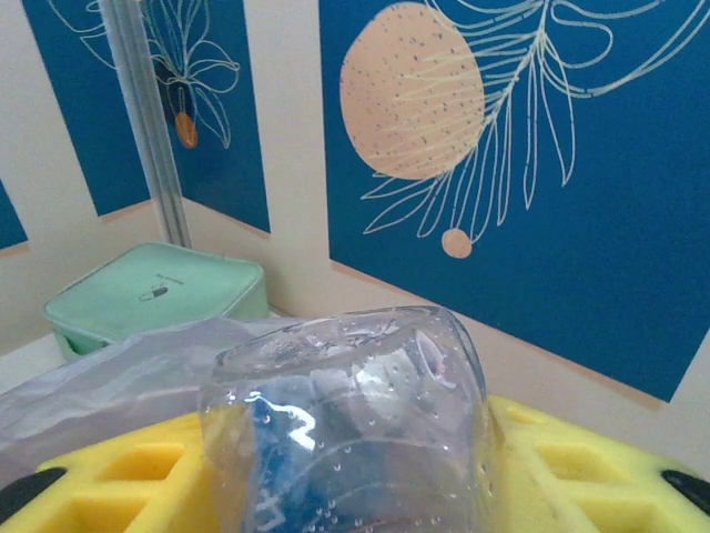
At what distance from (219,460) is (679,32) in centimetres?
37.3

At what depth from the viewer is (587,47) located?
32.2 centimetres

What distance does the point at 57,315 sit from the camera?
58.0 centimetres

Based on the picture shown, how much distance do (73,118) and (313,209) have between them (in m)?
0.415

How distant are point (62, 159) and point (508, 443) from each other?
0.799m

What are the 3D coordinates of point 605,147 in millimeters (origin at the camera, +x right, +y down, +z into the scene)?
(200, -94, 342)

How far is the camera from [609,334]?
40.2 cm

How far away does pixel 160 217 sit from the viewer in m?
0.835

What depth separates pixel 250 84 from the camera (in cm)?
57.4

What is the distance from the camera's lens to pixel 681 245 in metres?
0.335

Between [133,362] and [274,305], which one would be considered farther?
[274,305]

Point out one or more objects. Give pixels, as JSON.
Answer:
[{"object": "clear bottle", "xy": [345, 411]}]

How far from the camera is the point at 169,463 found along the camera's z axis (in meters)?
0.072

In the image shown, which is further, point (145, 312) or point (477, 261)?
point (145, 312)

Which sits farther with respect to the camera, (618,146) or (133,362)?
(618,146)

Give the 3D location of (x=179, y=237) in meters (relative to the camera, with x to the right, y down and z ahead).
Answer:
(-0.346, -0.059, 0.866)

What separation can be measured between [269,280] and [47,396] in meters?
0.596

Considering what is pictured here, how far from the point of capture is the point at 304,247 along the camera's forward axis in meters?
0.643
